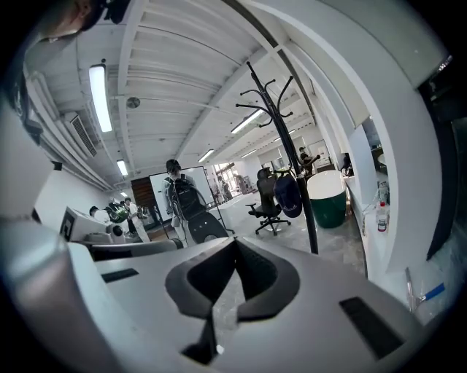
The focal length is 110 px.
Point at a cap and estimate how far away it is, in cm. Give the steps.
Location: (288, 194)
Edges: (276, 199), (299, 193)
Apparent size = sqrt((299 - 276)^2 + (199 - 193)^2) = 24 px
Physical size: about 13.5 cm
Distance = focal length * physical size / apparent size = 110 * 13.5 / 24 = 61.9 cm
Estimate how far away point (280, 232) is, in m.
1.782
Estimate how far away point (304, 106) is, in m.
3.008
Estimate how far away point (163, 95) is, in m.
1.473
